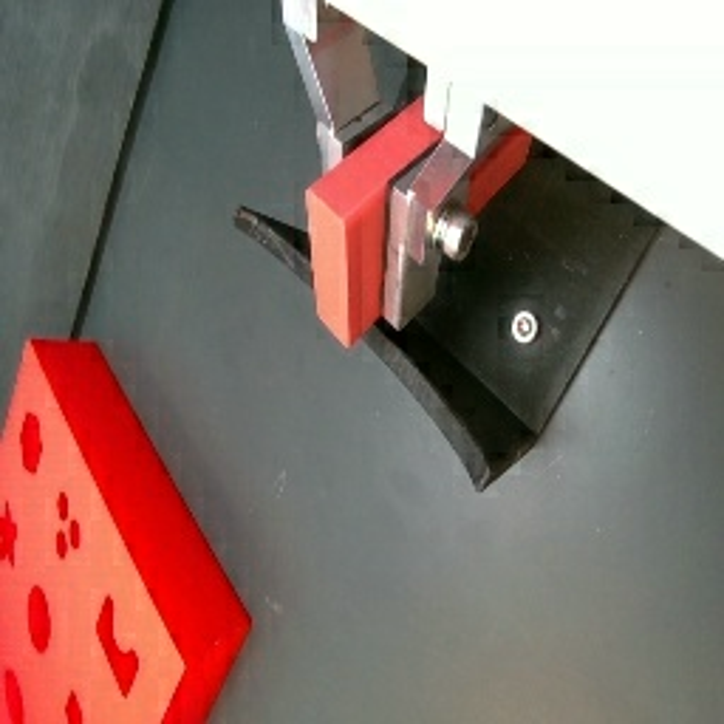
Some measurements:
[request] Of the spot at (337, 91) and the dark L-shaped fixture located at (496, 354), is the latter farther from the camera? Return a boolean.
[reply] true
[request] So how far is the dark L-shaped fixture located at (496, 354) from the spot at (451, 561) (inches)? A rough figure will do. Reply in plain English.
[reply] The distance separating the dark L-shaped fixture located at (496, 354) and the spot at (451, 561) is roughly 3 in.
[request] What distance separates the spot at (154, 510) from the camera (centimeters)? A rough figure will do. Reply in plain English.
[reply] From the lens, the spot at (154, 510) is about 29 cm away.
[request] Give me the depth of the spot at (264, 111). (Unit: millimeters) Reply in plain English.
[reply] The camera is separated from the spot at (264, 111) by 268 mm.
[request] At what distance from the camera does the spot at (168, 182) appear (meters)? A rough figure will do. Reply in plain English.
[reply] The estimated depth of the spot at (168, 182) from the camera is 0.32 m.
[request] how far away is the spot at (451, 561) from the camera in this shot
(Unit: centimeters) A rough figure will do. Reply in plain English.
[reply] Along the camera's viewing axis, the spot at (451, 561) is 20 cm out.
